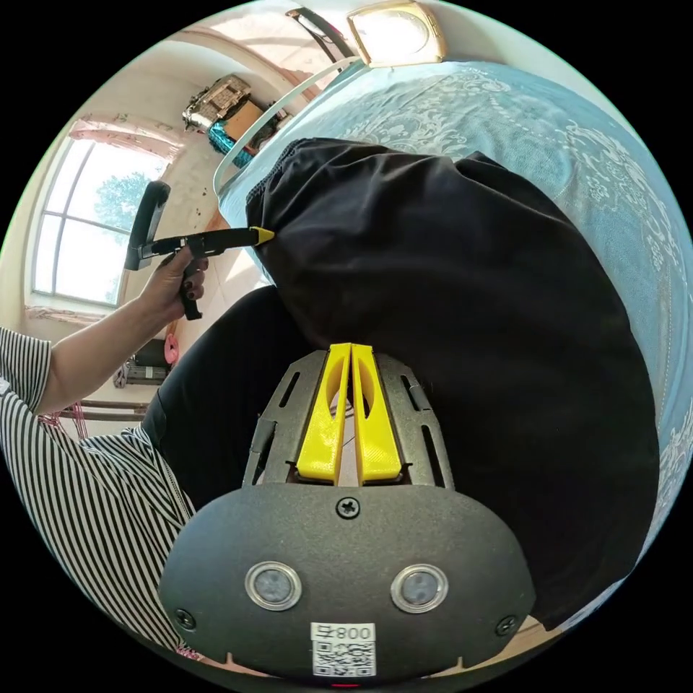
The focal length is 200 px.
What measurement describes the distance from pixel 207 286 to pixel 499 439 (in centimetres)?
318.8

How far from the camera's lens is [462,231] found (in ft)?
0.560

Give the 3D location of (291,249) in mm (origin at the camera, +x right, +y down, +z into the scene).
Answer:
(-88, -159, 279)

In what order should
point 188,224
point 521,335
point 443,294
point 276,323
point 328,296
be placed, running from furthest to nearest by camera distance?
point 188,224 → point 276,323 → point 328,296 → point 443,294 → point 521,335

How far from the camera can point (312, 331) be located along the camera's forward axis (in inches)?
9.80

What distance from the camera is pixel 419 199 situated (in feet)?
0.647

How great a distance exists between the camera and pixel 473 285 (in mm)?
160

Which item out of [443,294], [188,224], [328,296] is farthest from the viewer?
[188,224]

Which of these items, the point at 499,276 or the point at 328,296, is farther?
the point at 328,296

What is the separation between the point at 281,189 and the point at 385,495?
46.3 cm

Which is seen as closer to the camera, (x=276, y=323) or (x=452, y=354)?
(x=452, y=354)

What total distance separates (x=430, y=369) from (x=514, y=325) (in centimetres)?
8.5

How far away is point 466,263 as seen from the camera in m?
0.165

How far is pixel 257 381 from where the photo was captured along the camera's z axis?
315mm

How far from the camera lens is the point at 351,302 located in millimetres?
225

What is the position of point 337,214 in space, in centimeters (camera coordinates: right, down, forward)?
(-1.7, -19.7, 24.9)

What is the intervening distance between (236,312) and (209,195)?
134.91 inches

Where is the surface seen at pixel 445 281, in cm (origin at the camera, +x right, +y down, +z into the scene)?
(9.3, -7.0, 17.6)

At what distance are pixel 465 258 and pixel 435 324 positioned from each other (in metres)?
0.074

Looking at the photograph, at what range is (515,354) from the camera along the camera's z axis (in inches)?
5.34

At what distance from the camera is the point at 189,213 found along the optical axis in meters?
2.027

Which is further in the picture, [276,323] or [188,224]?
[188,224]
